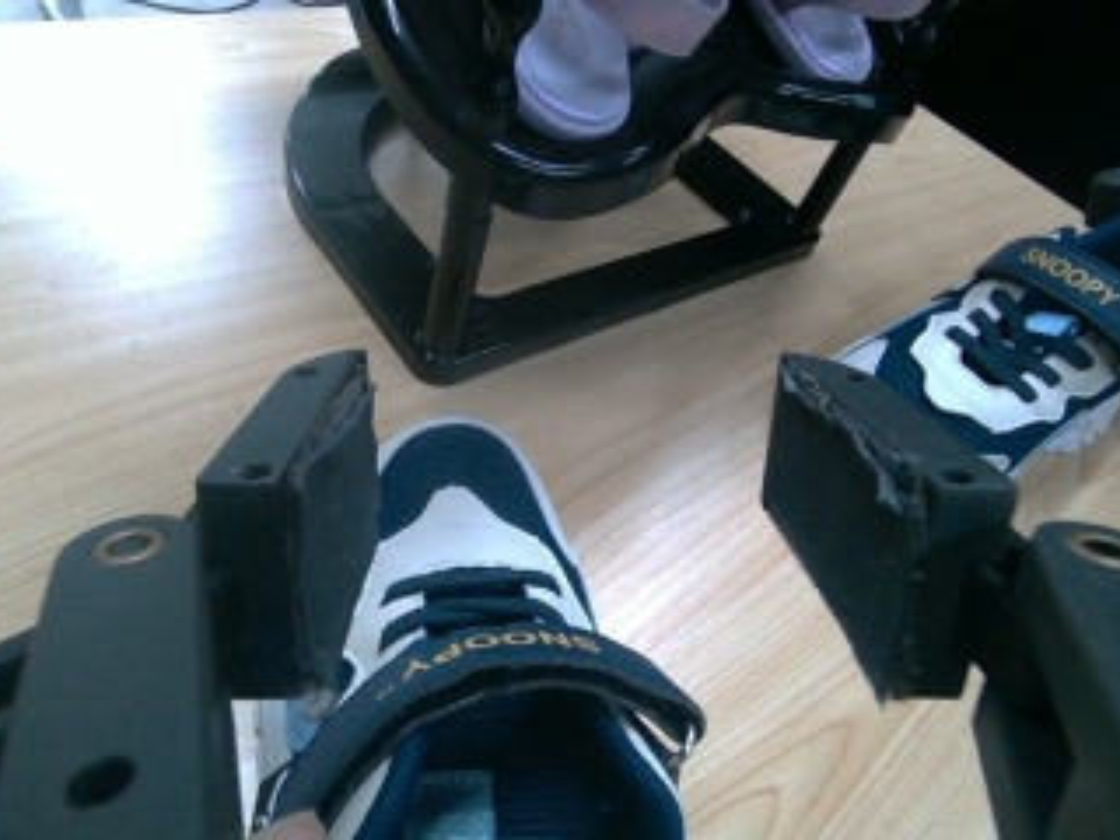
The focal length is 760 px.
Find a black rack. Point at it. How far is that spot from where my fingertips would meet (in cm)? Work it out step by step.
Where the fingertips would meet: at (557, 387), depth ≈ 10.8 cm
Black rack: at (425, 78), depth ≈ 23.0 cm
Forward = object depth - fingertip depth = 23.0 - 10.8 = 12.2 cm
Right of the fingertips ≈ -3.5 cm
Down from the fingertips ≈ -9.9 cm
Total distance = sqrt(forward^2 + right^2 + down^2) = sqrt(12.2^2 + (-3.5)^2 + (-9.9)^2) = 16.1 cm
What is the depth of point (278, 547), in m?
0.077
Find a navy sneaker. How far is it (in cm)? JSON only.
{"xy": [1023, 355], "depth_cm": 32.0}
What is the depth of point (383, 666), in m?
0.152
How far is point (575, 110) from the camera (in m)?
0.244
